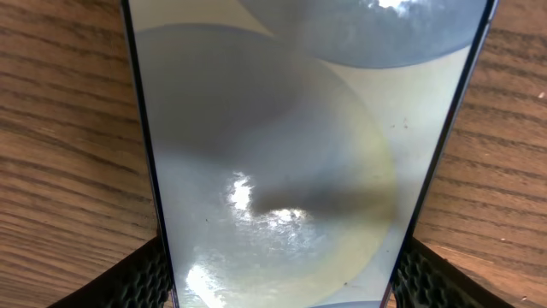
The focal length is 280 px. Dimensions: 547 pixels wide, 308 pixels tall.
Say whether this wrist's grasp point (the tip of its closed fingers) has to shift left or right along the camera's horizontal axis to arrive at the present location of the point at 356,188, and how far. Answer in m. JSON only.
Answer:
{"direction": "right", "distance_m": 0.023}

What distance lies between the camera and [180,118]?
0.07 meters

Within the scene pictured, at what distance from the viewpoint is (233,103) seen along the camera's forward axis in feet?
0.21

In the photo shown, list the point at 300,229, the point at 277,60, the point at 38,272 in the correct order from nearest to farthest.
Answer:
the point at 277,60 < the point at 300,229 < the point at 38,272

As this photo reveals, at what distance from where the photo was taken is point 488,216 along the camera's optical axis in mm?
91

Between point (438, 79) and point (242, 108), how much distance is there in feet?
0.15

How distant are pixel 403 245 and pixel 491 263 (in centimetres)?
4.2

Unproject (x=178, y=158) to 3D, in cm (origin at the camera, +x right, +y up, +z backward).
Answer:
(-2.5, -0.1, -7.3)

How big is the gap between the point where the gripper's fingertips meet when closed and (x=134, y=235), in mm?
48

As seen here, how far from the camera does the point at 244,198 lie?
0.255 ft

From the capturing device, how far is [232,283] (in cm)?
9.4

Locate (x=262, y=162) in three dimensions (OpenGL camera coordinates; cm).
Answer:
(-0.3, -0.2, -7.3)

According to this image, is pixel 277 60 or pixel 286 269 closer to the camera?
pixel 277 60

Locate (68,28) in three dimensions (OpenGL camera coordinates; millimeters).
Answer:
(-50, 31, -67)

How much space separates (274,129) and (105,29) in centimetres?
4.8

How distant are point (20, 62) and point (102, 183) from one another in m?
0.04

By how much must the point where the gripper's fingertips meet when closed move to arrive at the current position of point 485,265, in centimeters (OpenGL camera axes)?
(7.9, -0.7, -0.6)

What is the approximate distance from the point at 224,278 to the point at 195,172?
0.136 feet

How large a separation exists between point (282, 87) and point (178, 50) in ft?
0.08

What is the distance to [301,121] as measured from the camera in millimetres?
67

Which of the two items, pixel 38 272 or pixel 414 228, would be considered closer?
pixel 414 228

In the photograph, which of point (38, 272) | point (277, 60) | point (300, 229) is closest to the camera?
point (277, 60)

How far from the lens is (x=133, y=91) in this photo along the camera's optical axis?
0.07m

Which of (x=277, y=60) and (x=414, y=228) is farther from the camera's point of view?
(x=414, y=228)

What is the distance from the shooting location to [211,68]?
0.06 m

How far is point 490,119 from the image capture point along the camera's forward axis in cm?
7.6
